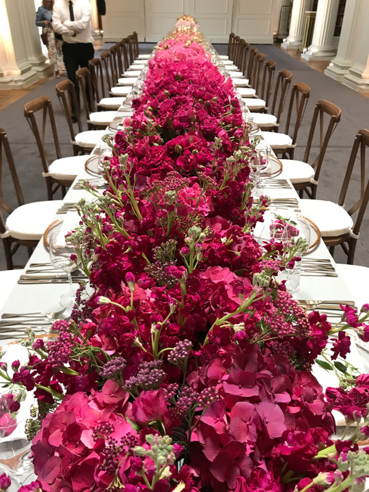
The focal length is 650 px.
1. Looking at this picture, how long is the wine glass located at (x=63, y=262)?
0.20 m
2. Which is the more faraway one, the wine glass located at (x=63, y=262) or the white seat cushion located at (x=32, y=219)?
the white seat cushion
